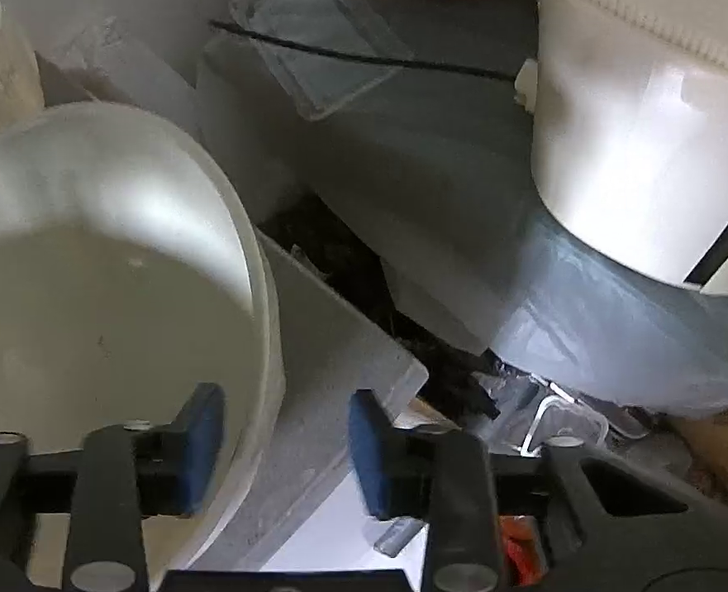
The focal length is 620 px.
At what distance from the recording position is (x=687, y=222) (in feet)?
1.051

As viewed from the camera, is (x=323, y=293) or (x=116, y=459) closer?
(x=116, y=459)

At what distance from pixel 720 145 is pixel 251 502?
0.249 m

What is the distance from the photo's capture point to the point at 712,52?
0.679ft

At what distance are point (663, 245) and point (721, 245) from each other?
4.5 cm

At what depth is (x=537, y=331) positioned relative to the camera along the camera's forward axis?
49.4 centimetres

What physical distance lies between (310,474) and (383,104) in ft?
1.201

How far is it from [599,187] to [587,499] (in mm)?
312

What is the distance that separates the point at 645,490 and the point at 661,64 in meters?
0.209

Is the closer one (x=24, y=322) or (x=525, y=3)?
(x=24, y=322)

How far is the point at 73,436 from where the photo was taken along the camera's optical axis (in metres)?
0.188

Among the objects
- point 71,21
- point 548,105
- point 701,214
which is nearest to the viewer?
point 701,214

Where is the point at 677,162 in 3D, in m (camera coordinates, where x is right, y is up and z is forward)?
(0.159, 0.063, 0.277)

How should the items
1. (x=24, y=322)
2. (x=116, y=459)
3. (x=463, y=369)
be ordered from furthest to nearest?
1. (x=463, y=369)
2. (x=24, y=322)
3. (x=116, y=459)

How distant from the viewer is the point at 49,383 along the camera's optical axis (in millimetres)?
189

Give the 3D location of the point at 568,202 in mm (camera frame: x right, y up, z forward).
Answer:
(141, 61, 404)

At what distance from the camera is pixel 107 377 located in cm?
19.6

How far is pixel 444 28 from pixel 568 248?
0.214 metres

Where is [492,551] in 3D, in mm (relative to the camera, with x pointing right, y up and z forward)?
(15, -29, 65)

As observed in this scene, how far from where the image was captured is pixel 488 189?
0.468 metres

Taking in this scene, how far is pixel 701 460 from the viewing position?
638 mm

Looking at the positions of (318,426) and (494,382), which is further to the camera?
(494,382)

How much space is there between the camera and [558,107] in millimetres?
328
